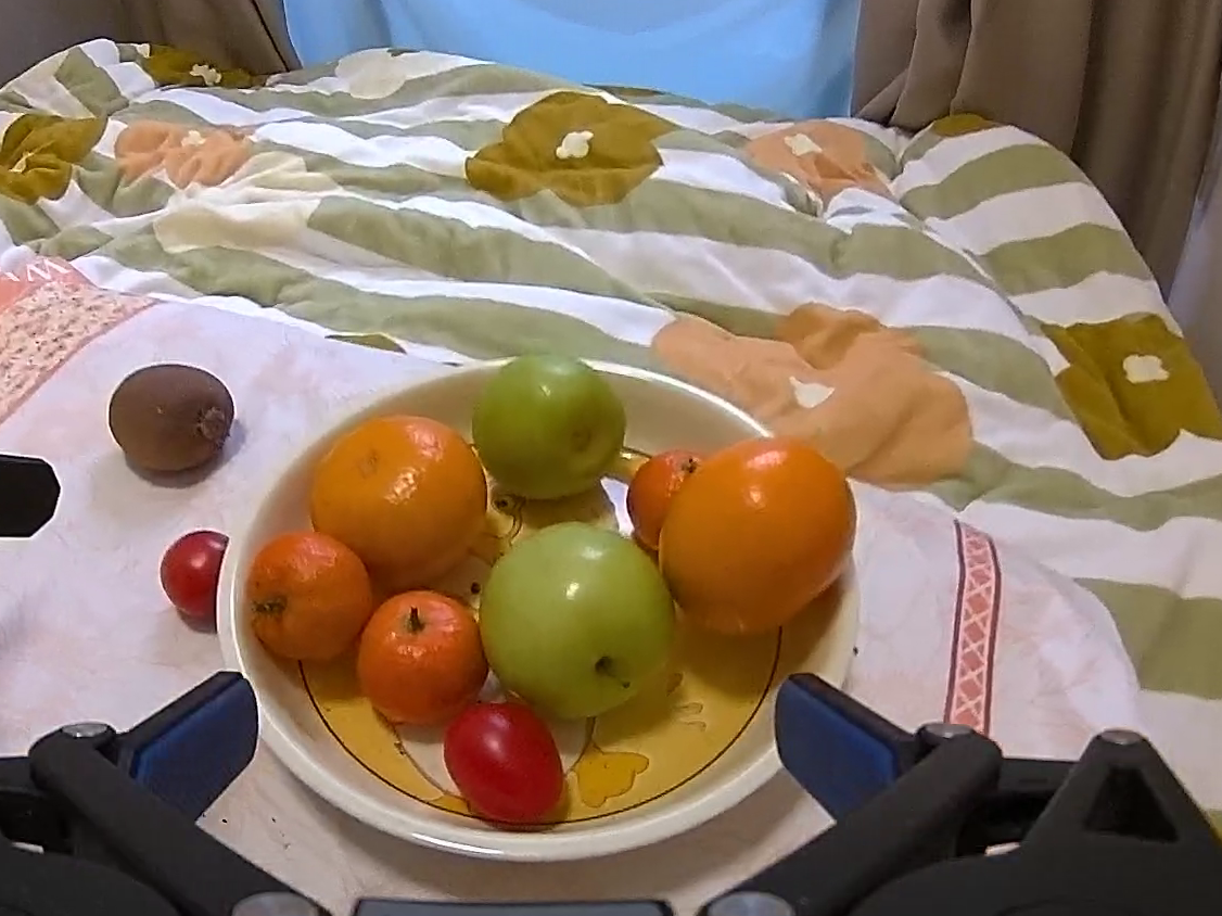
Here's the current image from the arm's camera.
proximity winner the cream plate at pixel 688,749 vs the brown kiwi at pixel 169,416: the cream plate
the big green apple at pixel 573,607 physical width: 5 cm
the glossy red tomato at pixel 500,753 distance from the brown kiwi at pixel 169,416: 21 cm
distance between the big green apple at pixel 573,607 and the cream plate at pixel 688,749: 6 cm
